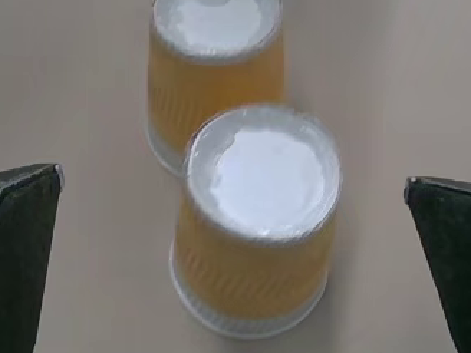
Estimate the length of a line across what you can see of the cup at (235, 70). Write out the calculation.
True size ≈ 5.6 cm
Edge pixels: (148, 70), (283, 70)
Size in pixels = 283 - 148 = 135 px
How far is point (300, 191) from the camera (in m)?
0.18
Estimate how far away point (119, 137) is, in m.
0.29
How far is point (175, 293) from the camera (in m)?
0.25
